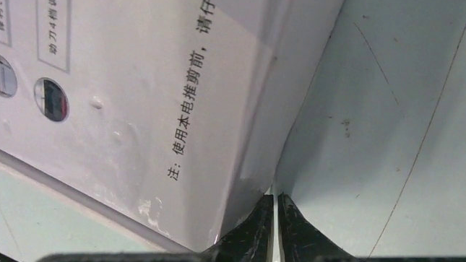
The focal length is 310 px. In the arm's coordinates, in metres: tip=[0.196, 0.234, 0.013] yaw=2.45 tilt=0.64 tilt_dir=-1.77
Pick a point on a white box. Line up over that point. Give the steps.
White box: at (144, 53)
Spot straight below the gripper: (276, 199)
Error right in the picture: about -0.012 m
Error up in the picture: about 0.066 m
Picture right, in the arm's axes = (cos(yaw), sin(yaw)) = (cos(2.45), sin(2.45)) = (-0.770, 0.638)
Picture up, in the arm's axes = (-sin(yaw), cos(yaw)) = (-0.638, -0.770)
Move = error right * picture right + error up * picture up = -0.012 * (-0.770, 0.638) + 0.066 * (-0.638, -0.770) = (-0.033, -0.058) m
Target = tip + move = (0.196, 0.234) + (-0.033, -0.058) = (0.163, 0.176) m
Distance to move = sqrt((-0.033)^2 + (-0.058)^2) = 0.067 m
Lined up already (within 0.02 m)? 0.067 >= 0.02, so no
